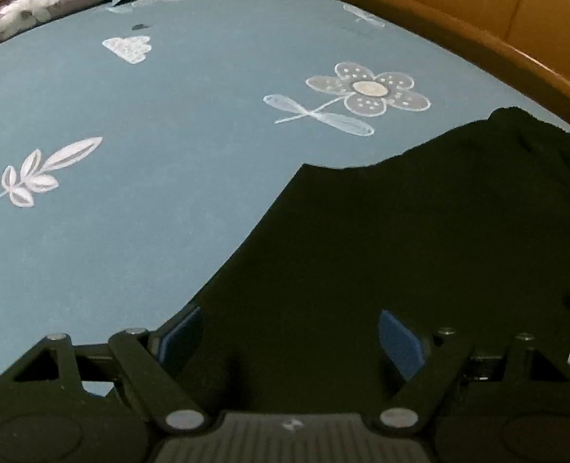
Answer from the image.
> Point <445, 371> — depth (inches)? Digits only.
3.1
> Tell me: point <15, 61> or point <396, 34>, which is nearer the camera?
point <15, 61>
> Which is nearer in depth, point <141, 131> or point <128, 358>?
point <128, 358>
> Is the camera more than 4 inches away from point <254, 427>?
no
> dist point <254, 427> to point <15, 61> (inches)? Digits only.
27.6
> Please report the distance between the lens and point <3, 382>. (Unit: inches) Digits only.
2.4
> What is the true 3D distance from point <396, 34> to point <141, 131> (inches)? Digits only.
21.7
